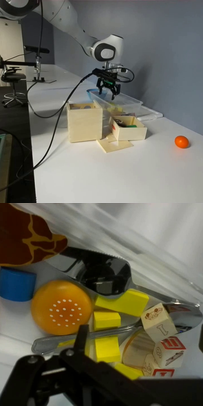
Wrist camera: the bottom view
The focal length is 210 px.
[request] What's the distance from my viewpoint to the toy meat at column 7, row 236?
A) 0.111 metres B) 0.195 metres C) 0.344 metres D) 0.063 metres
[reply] B) 0.195 metres
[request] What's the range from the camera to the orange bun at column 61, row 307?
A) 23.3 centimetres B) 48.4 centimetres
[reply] A) 23.3 centimetres
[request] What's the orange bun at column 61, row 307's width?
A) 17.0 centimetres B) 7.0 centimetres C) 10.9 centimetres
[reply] B) 7.0 centimetres
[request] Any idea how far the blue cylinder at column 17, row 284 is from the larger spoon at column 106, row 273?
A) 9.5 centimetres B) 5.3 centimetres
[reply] A) 9.5 centimetres
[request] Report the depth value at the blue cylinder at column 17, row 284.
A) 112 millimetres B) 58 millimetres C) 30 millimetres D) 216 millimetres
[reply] D) 216 millimetres
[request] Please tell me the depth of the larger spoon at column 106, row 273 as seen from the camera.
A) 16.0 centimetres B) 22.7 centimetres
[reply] B) 22.7 centimetres
